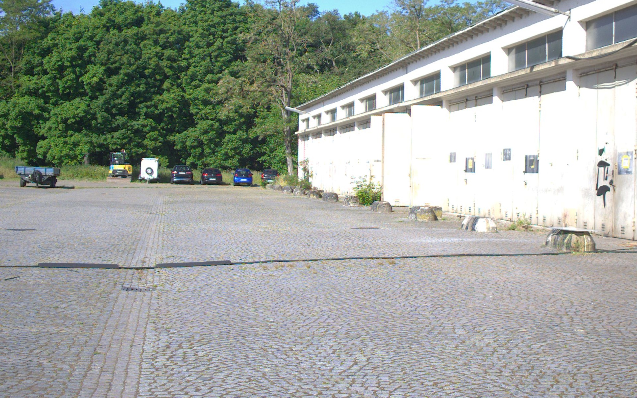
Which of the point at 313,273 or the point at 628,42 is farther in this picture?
the point at 628,42

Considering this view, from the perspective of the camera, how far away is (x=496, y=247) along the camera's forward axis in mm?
21264

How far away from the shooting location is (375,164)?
53.9 m

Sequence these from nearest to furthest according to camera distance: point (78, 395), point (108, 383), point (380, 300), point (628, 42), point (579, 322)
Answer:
1. point (78, 395)
2. point (108, 383)
3. point (579, 322)
4. point (380, 300)
5. point (628, 42)

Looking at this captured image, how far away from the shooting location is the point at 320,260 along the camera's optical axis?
18840mm

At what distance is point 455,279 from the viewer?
15558 millimetres

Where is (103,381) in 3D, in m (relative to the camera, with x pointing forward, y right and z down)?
(8.36, -1.56, 1.36)

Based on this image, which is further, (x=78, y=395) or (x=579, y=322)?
(x=579, y=322)

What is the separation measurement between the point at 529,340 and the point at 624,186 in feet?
47.2

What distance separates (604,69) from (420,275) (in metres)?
10.8

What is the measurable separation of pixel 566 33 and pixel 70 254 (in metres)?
14.0

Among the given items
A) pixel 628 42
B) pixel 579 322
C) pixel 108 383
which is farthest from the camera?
pixel 628 42

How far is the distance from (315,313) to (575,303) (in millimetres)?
2957

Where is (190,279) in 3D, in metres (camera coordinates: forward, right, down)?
(16.19, -1.79, 1.20)

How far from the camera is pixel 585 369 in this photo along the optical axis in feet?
28.5

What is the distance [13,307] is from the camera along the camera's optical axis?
12.2m

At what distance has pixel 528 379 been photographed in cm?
835

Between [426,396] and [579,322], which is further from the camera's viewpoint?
[579,322]

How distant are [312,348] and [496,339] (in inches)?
66.5

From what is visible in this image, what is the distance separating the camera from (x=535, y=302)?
42.2ft

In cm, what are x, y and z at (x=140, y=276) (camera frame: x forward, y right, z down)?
(1670, -258, 118)

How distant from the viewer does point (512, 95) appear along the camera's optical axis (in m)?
31.8

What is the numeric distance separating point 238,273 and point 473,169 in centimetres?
2004
